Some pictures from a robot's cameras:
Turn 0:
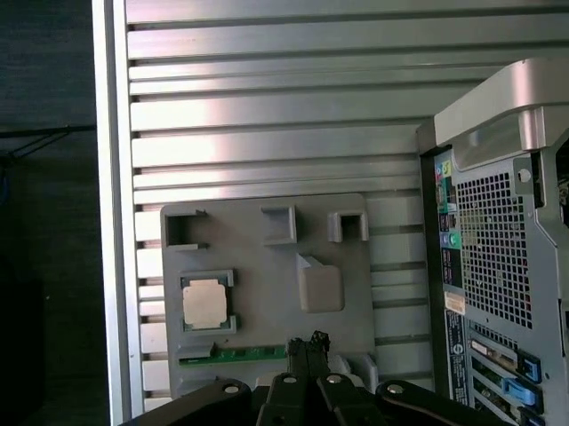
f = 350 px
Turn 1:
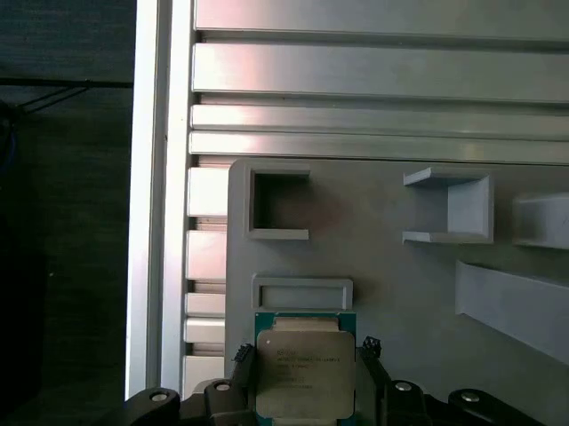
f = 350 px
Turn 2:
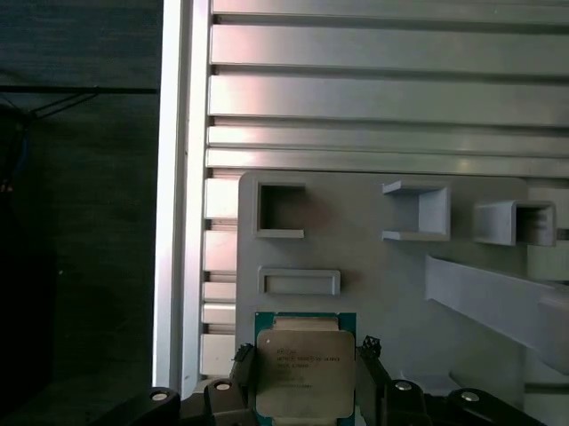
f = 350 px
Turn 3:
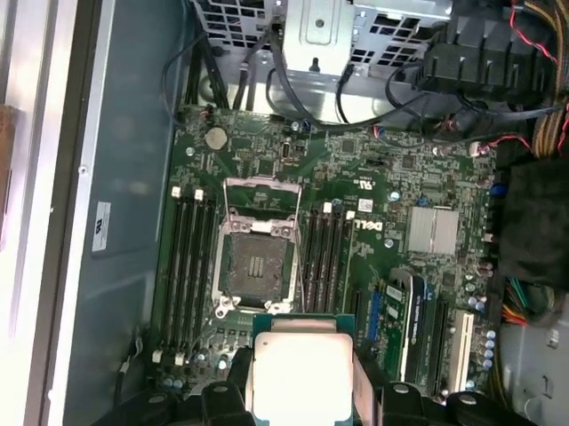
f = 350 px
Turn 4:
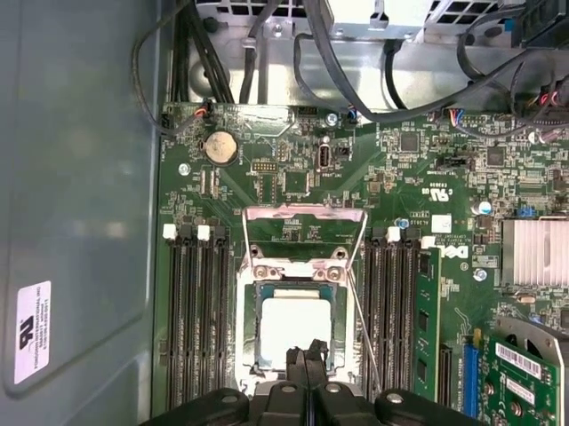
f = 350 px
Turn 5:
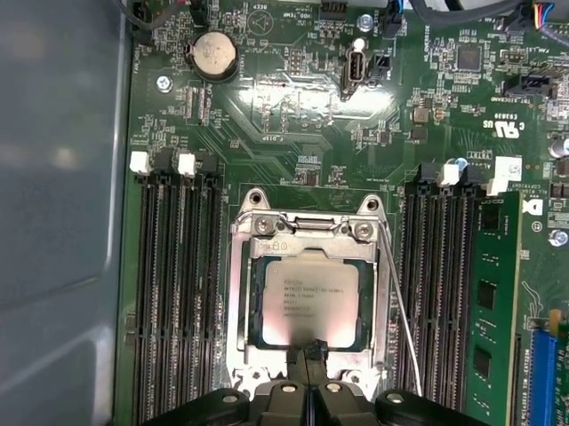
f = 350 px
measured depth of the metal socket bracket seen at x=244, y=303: 17cm.
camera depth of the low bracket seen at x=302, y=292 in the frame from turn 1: 21cm.
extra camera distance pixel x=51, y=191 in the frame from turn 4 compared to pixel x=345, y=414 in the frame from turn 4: 3cm.
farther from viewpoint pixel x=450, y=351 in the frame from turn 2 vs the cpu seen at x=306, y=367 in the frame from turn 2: Pixel x=450, y=351 in the frame from turn 2.
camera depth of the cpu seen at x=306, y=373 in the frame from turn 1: 15cm.
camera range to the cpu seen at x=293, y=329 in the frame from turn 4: 22cm.
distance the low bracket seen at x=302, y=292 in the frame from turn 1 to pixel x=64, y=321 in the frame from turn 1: 112cm.
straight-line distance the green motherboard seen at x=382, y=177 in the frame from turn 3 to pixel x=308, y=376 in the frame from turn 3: 23cm.
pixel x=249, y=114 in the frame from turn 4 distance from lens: 23cm.
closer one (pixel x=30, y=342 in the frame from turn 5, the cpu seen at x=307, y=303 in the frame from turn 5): Pixel x=30, y=342 in the frame from turn 5.
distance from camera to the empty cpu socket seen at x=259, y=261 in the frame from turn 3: 33cm.
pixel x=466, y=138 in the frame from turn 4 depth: 23cm.
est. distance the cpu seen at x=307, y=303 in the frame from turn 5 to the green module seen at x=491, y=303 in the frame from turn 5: 8cm.
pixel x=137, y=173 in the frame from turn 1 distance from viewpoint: 22cm.
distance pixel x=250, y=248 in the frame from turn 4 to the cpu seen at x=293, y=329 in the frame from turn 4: 6cm.
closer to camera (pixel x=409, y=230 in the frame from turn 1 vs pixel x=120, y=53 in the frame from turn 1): Pixel x=409, y=230 in the frame from turn 1.
